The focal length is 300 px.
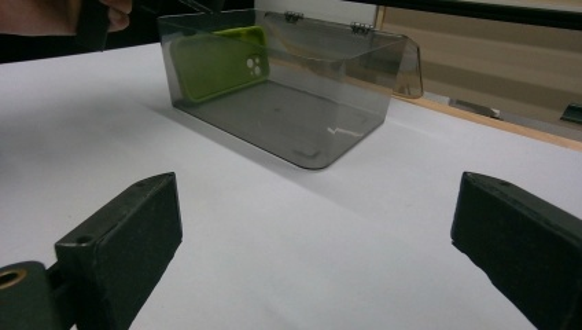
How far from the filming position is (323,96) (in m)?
0.232

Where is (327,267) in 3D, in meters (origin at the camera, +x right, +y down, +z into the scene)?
(0.024, 0.064, 0.186)

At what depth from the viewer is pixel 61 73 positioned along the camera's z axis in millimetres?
439

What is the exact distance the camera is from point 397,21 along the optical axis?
4.366 ft

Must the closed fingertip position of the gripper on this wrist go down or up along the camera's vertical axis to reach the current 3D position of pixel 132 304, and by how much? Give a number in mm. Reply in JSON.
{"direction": "down", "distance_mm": 23}

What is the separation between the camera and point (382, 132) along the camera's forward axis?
346 mm

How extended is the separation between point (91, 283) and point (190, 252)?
140mm

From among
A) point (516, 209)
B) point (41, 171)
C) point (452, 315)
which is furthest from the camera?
point (41, 171)

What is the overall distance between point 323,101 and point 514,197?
0.170 meters

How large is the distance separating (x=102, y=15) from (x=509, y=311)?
0.393 metres

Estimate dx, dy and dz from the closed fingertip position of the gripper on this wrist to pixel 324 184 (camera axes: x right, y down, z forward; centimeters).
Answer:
(2.1, 0.8, 14.4)

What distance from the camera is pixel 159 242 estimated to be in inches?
3.04

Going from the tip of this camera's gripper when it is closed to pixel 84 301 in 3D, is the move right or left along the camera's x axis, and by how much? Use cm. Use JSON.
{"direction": "left", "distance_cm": 4.9}

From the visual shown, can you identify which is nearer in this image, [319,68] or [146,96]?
[319,68]

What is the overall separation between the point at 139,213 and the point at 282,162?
0.214 m

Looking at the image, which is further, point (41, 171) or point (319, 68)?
point (41, 171)

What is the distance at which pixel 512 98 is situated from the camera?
1.212 meters

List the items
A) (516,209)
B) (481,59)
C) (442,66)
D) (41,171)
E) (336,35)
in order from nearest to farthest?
(516,209) → (41,171) → (336,35) → (481,59) → (442,66)

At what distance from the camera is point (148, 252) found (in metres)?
0.072

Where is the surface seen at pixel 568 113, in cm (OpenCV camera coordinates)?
(104.9, -19.6, 111.2)

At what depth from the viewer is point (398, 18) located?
1322 mm

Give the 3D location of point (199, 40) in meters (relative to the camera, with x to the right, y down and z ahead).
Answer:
(-0.086, -0.119, 0.282)

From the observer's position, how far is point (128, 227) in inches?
2.53

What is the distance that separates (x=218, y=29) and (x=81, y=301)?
386mm

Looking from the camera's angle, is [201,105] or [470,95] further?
[470,95]

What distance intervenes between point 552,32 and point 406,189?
1.237 m

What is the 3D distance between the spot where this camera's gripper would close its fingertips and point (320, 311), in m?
0.087
